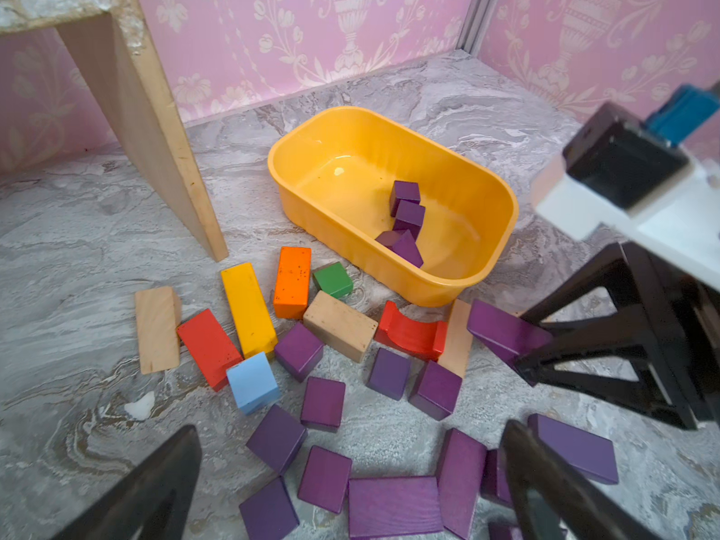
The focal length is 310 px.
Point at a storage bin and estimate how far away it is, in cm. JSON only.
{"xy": [296, 151], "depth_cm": 34.8}
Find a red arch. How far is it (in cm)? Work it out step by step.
Location: (410, 330)
Edges: (380, 320), (445, 344)
Size in the image = √((445 - 380)² + (344 - 320)²) = 69 px
Physical size ≈ 5.9 cm
Depth = focal length · physical size / size in the image = 310 · 5.9 / 69 = 26.5 cm
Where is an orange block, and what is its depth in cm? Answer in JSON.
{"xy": [292, 288], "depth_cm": 27.3}
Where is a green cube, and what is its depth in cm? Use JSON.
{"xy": [333, 278], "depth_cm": 30.0}
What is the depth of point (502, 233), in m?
0.294
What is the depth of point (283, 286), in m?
0.273
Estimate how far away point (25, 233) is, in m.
0.310
